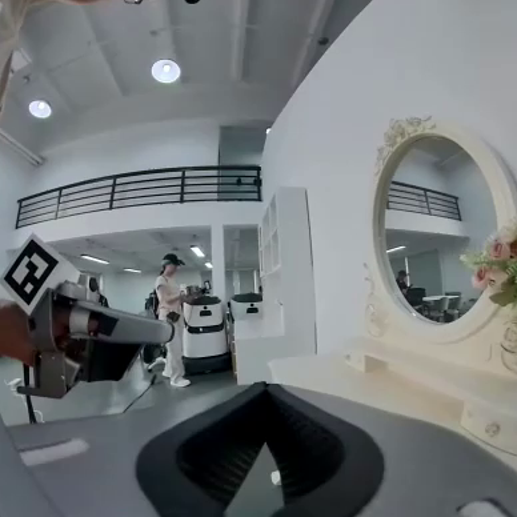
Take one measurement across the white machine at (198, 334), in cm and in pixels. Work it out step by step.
Physical size ≈ 51.8 cm
Opposite edges: (184, 336), (225, 332)
Size in pixels = √((225 − 184)² + (336 − 332)²) = 41 px
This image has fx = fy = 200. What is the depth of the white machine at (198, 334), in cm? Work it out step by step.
Depth = focal length × physical size / size in pixels = 200 × 51.8 / 41 = 252.7 cm
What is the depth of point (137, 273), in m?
4.474
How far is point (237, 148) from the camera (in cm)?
349.9
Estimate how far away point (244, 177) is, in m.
3.216
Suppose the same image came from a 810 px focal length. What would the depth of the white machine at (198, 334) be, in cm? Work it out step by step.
Depth = focal length × physical size / size in pixels = 810 × 51.8 / 41 = 1023.4 cm
